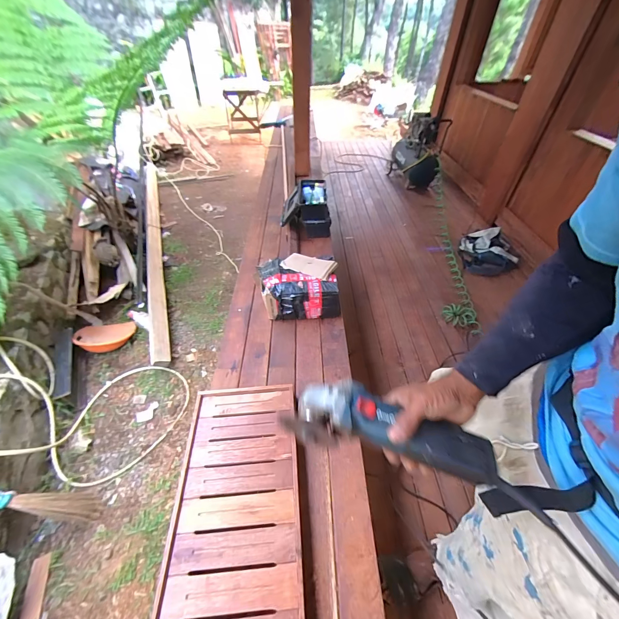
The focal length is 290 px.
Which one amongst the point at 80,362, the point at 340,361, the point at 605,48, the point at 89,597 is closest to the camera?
the point at 340,361

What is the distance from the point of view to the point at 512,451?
44.8 centimetres

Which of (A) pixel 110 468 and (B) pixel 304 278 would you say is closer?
(B) pixel 304 278

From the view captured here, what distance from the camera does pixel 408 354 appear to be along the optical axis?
55.85 inches

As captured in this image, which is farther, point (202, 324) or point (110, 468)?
point (202, 324)

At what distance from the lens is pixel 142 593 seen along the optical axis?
122.6 cm

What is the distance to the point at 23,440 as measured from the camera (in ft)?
4.495

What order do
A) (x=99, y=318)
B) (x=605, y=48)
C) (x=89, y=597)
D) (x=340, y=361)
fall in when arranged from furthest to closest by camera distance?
(x=99, y=318)
(x=605, y=48)
(x=89, y=597)
(x=340, y=361)

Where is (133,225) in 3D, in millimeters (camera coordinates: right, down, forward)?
(-1465, -700, 2419)

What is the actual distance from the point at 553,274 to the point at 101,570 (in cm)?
188.3

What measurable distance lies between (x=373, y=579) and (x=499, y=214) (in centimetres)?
211.9

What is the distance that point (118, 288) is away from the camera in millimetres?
2090

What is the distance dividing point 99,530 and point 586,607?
1777 mm

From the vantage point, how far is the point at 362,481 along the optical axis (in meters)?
0.708

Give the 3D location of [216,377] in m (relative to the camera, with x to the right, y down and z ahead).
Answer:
(-0.291, 0.215, 0.913)

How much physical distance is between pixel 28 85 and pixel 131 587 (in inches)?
110.74

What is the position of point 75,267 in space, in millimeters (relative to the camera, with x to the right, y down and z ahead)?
(-1681, -305, 2090)

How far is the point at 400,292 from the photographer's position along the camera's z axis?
5.590 feet

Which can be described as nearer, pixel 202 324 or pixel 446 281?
pixel 446 281

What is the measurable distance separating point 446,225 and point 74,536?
2.682 m

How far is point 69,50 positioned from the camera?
1754mm

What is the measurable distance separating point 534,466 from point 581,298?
0.250 metres

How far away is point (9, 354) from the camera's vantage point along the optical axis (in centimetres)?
147.3
